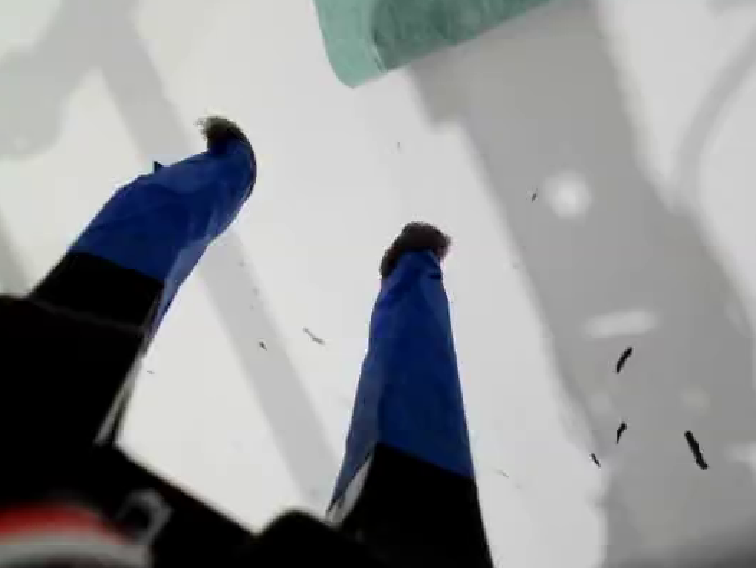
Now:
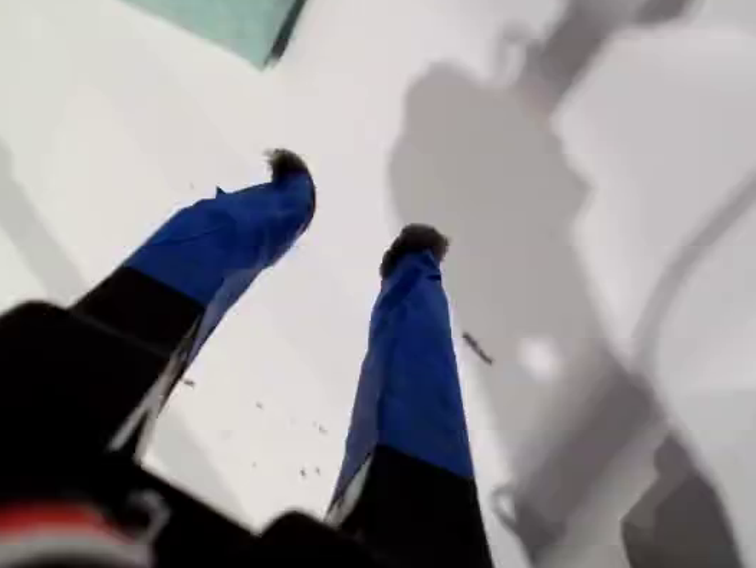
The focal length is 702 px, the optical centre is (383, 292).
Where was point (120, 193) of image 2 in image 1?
[297, 177]
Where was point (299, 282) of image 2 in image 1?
[504, 353]
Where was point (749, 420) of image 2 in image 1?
out of view
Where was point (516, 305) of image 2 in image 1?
out of view
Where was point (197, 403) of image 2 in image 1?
[333, 403]
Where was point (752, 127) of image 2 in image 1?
out of view
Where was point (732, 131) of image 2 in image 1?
out of view
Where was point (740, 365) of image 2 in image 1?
out of view
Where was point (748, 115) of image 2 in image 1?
out of view
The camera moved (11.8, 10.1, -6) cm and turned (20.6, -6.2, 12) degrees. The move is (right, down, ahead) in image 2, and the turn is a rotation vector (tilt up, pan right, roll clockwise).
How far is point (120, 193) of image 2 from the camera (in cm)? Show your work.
Match in image 1: (297, 177)
Lens distortion: small
Corrected for the turn = (297, 177) rotated by (-20.6, 6.2, -12) degrees = (378, 443)
Parallax in x = 378 - 120 = 258 px
Pixels from centre = 378 - 383 = -5 px
Depth = (focal length * move right - pixels from centre * move ahead) / parallax = (702 * 11.8 - (-5) * (-6)) / 258 = (8283.6 - 30) / 258 = 8253.6 / 258 = 32.0 cm
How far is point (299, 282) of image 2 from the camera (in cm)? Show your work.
Match in image 1: (504, 353)
Lens distortion: small
Corrected for the turn = (504, 353) rotated by (-20.6, 6.2, -12) degrees = (641, 591)
Parallax in x = 641 - 299 = 342 px
Pixels from centre = 641 - 383 = 258 px
Depth = (focal length * move right - pixels from centre * move ahead) / parallax = (702 * 11.8 - 258 * (-6)) / 342 = (8283.6 - (-1548)) / 342 = 9831.6 / 342 = 28.7 cm
